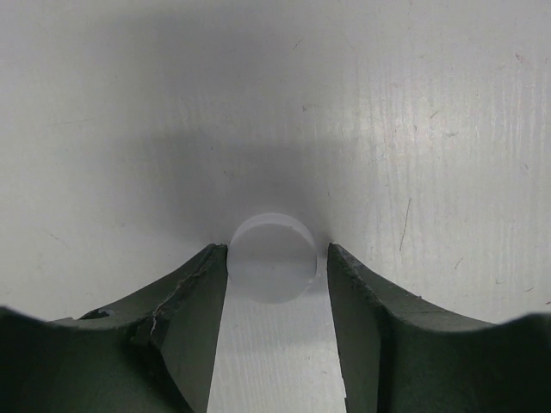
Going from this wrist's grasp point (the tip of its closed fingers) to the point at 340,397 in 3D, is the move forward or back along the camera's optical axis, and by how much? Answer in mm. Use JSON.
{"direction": "forward", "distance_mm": 23}

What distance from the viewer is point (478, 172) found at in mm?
138

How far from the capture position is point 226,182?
0.473 ft

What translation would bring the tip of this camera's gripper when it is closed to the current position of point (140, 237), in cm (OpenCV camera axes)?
(-6.2, -0.6, 0.4)

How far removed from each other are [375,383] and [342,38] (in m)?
0.116

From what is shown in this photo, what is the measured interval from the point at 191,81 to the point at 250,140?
1.30 inches

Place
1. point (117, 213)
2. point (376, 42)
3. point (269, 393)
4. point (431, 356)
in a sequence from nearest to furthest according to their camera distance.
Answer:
point (431, 356) → point (376, 42) → point (117, 213) → point (269, 393)

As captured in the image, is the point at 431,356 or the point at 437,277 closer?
the point at 431,356

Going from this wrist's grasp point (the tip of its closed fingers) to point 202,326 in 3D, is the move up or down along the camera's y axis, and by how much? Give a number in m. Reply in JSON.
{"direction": "down", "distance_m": 0.018}

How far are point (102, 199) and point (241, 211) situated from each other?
6.3 centimetres

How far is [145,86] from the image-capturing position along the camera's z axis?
0.135m

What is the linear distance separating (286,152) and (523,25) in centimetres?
9.8

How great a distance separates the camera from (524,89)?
128 mm

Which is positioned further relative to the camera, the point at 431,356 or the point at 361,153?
the point at 361,153

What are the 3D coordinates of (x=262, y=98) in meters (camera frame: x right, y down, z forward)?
(-0.005, -0.044, 0.134)

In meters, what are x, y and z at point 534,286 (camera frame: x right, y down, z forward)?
(0.117, 0.035, 0.151)

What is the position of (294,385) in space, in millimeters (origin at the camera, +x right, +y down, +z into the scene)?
(9, 90, 172)

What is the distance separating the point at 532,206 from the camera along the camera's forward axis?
0.141 meters

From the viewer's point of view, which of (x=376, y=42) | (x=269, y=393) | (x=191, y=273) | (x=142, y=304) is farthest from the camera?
(x=269, y=393)

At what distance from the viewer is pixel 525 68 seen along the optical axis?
0.126 m

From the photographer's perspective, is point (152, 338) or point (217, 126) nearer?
point (152, 338)

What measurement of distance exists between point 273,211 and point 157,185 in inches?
2.02

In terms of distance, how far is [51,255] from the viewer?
0.158 metres

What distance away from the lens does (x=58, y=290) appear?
0.535ft

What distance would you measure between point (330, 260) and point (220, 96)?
0.258 feet

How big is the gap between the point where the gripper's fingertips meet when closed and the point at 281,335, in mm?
45

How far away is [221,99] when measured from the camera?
0.135 m
